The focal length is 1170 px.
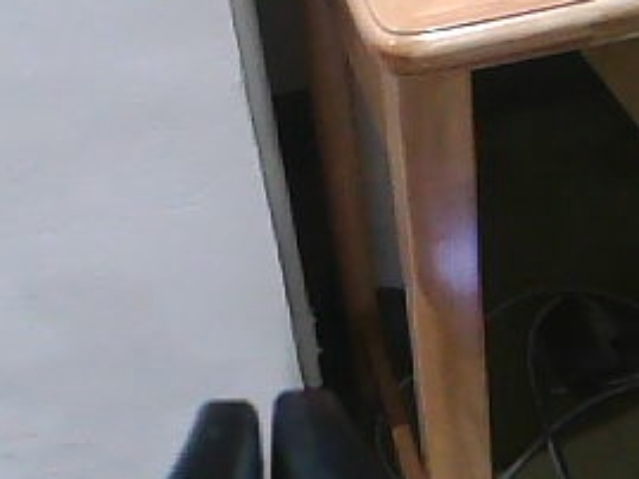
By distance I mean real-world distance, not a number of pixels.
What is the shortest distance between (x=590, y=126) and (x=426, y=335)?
3.849ft

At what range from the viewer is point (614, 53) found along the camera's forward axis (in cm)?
67.0

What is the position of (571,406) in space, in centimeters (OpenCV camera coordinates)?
(28.9, 19.2, 138.7)

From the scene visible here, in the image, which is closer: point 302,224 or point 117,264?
point 117,264

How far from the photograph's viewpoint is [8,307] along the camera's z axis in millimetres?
986

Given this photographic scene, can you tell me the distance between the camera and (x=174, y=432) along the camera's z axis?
3.650 ft

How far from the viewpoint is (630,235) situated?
63.16 inches

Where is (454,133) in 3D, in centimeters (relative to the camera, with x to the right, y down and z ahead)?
(7.1, -5.5, 61.7)

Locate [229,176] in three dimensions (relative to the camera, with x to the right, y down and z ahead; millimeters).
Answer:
(-72, -51, 943)

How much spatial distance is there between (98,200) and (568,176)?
37.52 inches

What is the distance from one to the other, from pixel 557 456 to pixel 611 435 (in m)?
0.069

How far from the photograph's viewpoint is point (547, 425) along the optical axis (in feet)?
4.487

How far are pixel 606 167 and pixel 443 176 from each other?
1.147m

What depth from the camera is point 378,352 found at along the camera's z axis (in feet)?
4.439

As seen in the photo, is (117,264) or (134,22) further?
(117,264)

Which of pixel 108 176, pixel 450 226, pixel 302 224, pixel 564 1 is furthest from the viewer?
pixel 302 224

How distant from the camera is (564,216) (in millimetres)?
1653

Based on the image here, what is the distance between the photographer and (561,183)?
1.712 meters

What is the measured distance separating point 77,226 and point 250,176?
0.481ft

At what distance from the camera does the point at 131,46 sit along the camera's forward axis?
858mm

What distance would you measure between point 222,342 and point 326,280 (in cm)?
32.3

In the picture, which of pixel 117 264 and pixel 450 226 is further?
pixel 117 264

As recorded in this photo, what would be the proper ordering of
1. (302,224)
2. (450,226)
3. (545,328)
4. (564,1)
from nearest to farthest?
(564,1) < (450,226) < (302,224) < (545,328)
